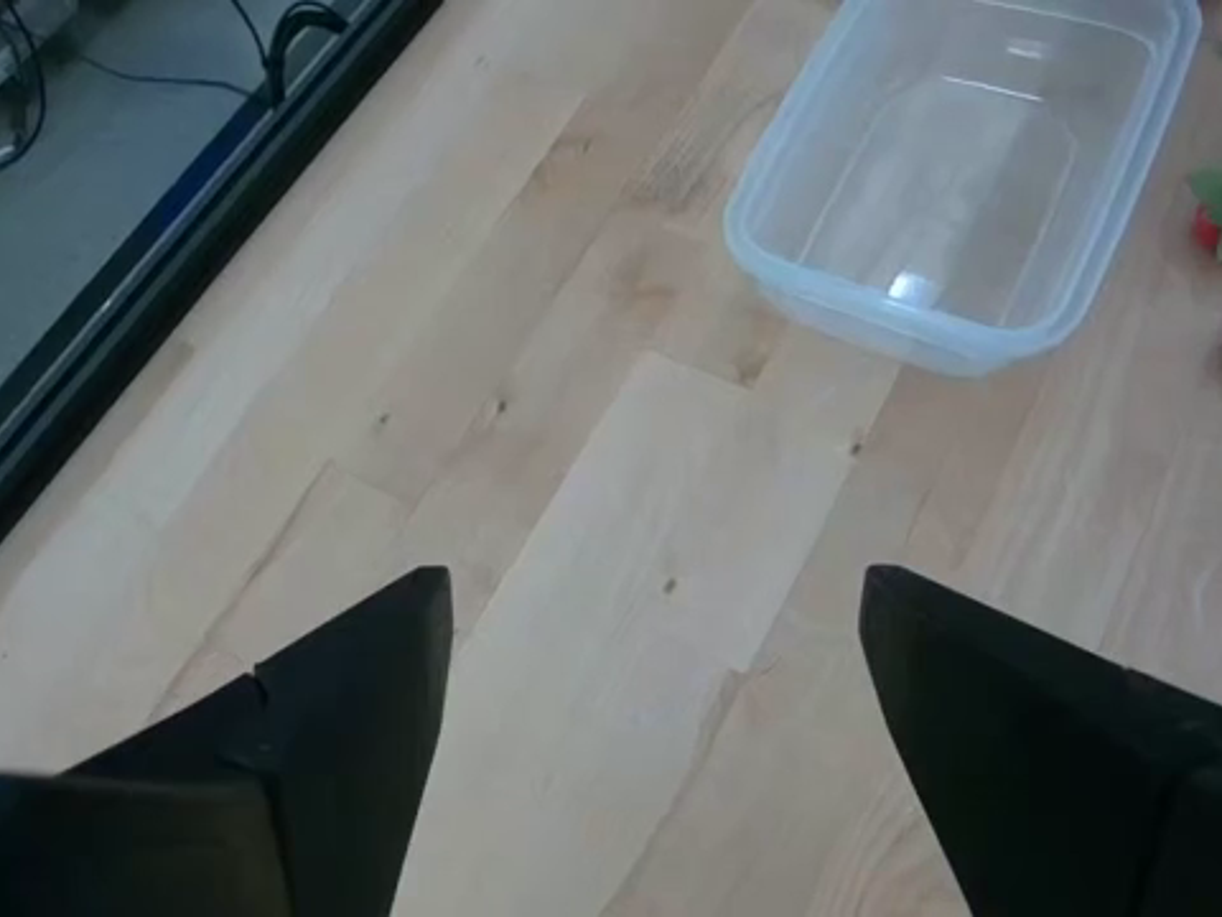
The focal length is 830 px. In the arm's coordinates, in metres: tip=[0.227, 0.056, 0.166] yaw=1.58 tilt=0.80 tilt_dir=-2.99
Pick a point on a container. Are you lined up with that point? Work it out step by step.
Container: pixel (933, 202)
Going straight down, the gripper lands at: (699, 757)
Gap right in the picture ≈ 0.109 m
Gap up in the picture ≈ 0.215 m
Picture right, in the arm's axes = (cos(yaw), sin(yaw)) = (cos(1.58), sin(1.58)) = (-0.009, 1.000)
Picture up, in the arm's axes = (-sin(yaw), cos(yaw)) = (-1.000, -0.009)
Move = gap right · picture right + gap up · picture up = 0.109 · (-0.009, 1.000) + 0.215 · (-1.000, -0.009) = (-0.216, 0.107) m
New position = tip + move = (0.227, 0.056) + (-0.216, 0.107) = (0.011, 0.163) m
Length of the move = √((-0.216)² + 0.107²) = 0.241 m
Lined up (within 0.02 m)? 0.241 ≥ 0.02, so no
